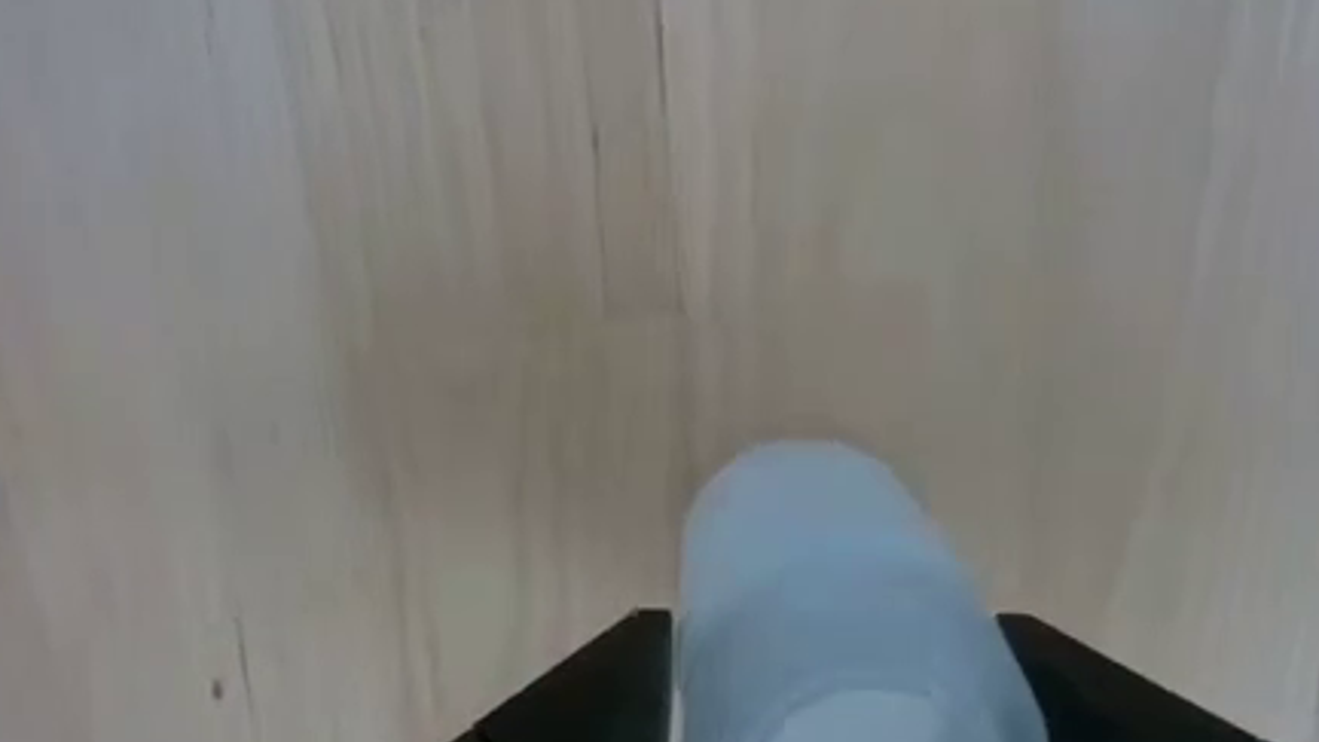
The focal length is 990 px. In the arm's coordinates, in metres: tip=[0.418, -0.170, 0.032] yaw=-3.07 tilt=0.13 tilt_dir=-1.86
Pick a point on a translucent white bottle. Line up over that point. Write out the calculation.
Translucent white bottle: pixel (844, 682)
Going straight down, the gripper lands at: (836, 664)
Offset right in the picture ≈ -0.002 m
Offset up in the picture ≈ 0.009 m
Picture right, in the arm's axes = (cos(yaw), sin(yaw)) = (cos(-3.07), sin(-3.07)) = (-0.997, -0.072)
Picture up, in the arm's axes = (-sin(yaw), cos(yaw)) = (0.072, -0.997)
Move = offset right * picture right + offset up * picture up = -0.002 * (-0.997, -0.072) + 0.009 * (0.072, -0.997) = (0.003, -0.009) m
New position = tip + move = (0.418, -0.170) + (0.003, -0.009) = (0.421, -0.179) m
Length of the move = sqrt(0.003^2 + (-0.009)^2) = 0.009 m
Already lined up (within 0.02 m)? 0.009 < 0.02, so yes
